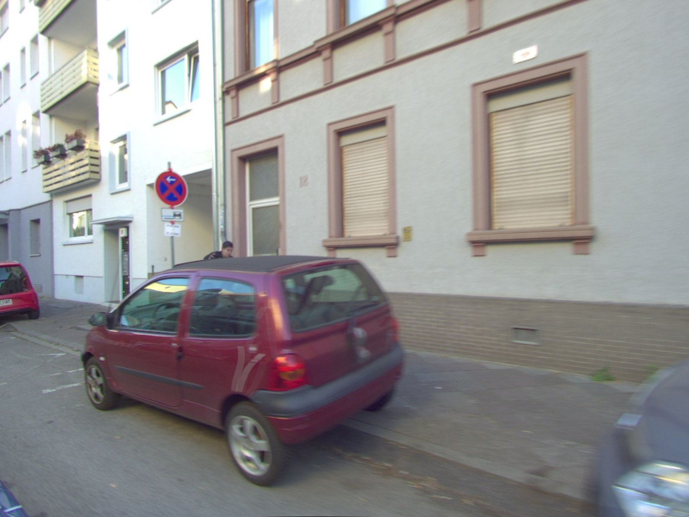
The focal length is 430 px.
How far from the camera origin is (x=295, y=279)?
2.92 meters

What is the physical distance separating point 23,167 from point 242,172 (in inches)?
553

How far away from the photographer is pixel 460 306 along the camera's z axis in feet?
18.7

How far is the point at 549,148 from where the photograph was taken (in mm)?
5322

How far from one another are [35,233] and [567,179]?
738 inches

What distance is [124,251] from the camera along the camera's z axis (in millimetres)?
11536

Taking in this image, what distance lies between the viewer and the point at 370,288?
11.2 feet

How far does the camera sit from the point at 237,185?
865 cm

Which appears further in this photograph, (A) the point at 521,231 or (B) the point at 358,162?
(B) the point at 358,162

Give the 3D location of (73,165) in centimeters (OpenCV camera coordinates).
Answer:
(-840, -282, 1287)

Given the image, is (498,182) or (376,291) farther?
(498,182)

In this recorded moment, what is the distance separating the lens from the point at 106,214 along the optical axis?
12296 mm

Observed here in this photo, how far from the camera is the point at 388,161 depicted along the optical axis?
21.2 feet

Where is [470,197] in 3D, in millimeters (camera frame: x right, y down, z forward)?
(1635, -777, 5725)

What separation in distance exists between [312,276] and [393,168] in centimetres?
371

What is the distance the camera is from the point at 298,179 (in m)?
7.57

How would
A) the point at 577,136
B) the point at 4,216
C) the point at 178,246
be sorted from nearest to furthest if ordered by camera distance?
the point at 577,136
the point at 178,246
the point at 4,216

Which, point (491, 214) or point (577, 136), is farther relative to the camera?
point (491, 214)

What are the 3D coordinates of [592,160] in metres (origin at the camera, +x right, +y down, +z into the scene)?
(2.73, -1.05, 4.90)

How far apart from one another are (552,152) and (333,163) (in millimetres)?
3245

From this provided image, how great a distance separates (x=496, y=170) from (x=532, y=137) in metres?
0.55

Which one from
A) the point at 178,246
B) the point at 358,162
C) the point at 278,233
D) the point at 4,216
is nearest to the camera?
the point at 358,162

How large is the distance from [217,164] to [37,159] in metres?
9.50
